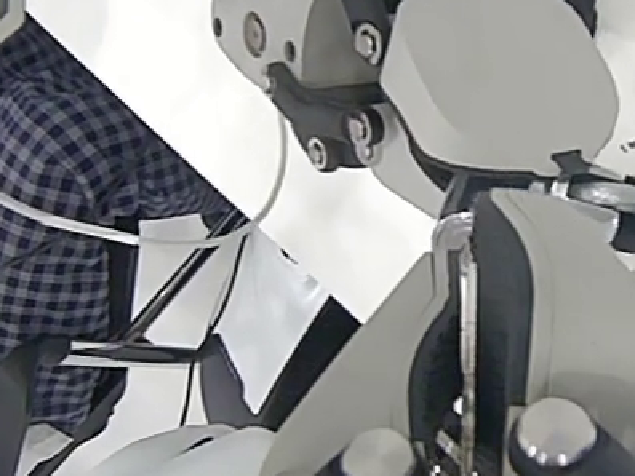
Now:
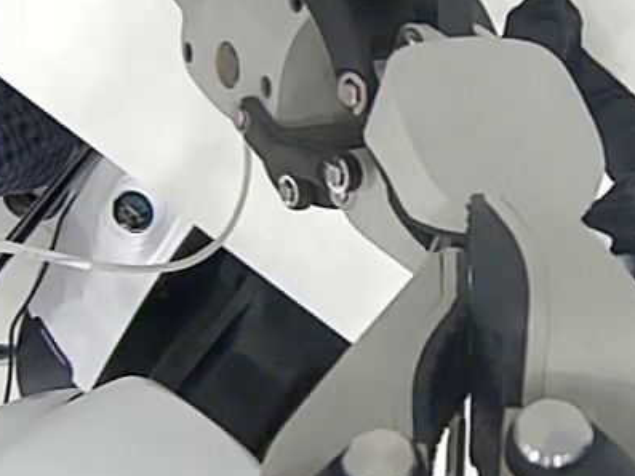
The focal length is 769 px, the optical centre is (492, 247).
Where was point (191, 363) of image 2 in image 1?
hidden
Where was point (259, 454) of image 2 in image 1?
out of view
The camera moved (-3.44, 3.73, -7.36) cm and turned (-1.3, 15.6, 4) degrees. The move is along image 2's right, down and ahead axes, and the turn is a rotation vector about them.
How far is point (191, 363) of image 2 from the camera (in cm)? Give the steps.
Match in image 1: hidden, so can't triangulate
Depth by eye ≈ 94.3 cm
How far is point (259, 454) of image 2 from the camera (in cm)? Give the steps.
Match in image 1: out of view, so can't triangulate
Depth by eye ≈ 97.8 cm
